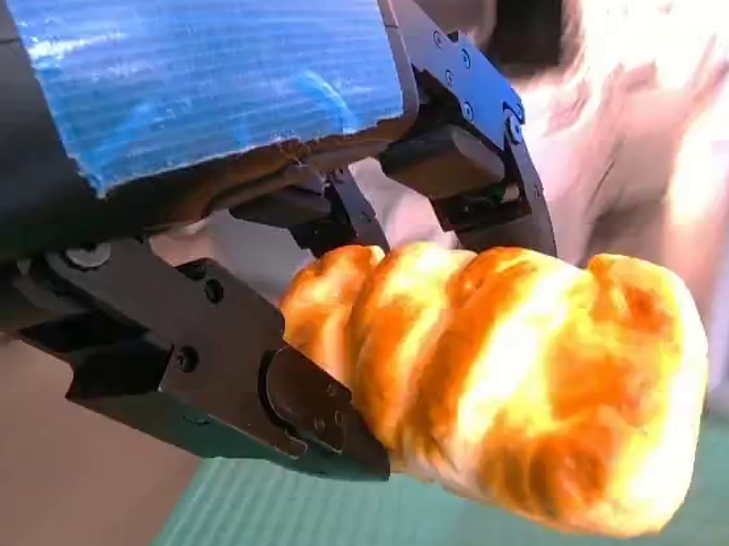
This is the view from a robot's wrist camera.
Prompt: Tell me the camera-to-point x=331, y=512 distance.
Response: 27.0 centimetres.

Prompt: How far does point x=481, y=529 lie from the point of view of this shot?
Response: 25.3 centimetres.

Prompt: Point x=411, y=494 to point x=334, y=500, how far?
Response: 4.2 centimetres.

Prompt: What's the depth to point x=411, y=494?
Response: 27.6 centimetres.

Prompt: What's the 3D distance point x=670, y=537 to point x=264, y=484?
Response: 20.7 centimetres.

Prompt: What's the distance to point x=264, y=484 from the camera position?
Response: 29.1 centimetres.

